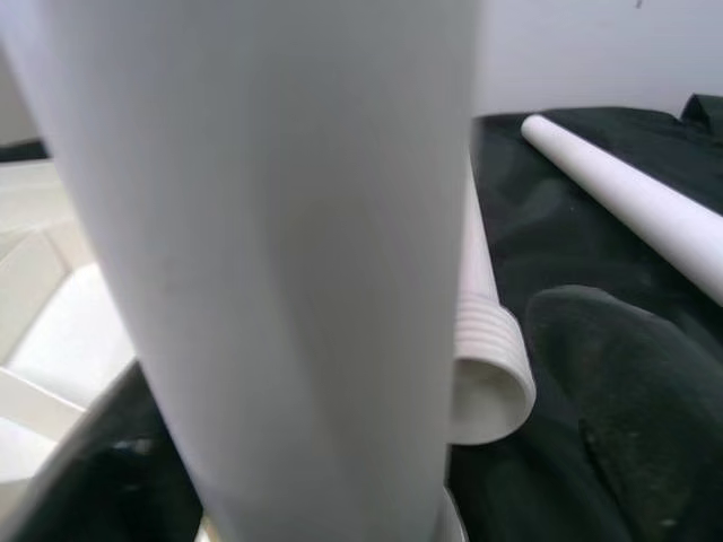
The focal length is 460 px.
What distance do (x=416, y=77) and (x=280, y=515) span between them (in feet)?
0.21

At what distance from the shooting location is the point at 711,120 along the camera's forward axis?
16.91 inches

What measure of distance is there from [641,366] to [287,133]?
6.1 cm

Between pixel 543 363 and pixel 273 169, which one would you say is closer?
pixel 273 169

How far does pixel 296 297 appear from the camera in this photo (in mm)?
53

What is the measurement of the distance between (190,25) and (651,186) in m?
0.31

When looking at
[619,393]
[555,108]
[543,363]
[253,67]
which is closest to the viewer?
[253,67]

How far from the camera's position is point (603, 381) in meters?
0.07

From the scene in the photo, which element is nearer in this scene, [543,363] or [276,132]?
[276,132]

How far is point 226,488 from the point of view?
0.06 m

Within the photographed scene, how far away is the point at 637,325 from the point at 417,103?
0.05m

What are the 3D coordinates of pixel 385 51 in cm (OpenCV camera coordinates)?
(0.3, -2.6, 5.4)

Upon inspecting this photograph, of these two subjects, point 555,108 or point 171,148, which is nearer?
point 171,148

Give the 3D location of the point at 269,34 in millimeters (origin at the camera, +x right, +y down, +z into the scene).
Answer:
(-9, -23, 44)

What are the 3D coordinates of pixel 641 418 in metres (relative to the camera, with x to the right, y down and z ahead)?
(0.041, 0.022, 0.065)

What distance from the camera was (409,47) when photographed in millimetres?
61

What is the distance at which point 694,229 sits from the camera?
237 millimetres

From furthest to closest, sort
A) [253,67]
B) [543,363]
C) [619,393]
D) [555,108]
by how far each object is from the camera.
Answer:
[555,108], [543,363], [619,393], [253,67]

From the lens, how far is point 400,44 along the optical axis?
0.06m

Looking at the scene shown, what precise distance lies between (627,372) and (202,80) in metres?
0.07

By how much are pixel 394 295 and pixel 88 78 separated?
0.150 ft

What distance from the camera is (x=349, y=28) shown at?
0.05 meters

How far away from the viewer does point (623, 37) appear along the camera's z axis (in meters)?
0.42
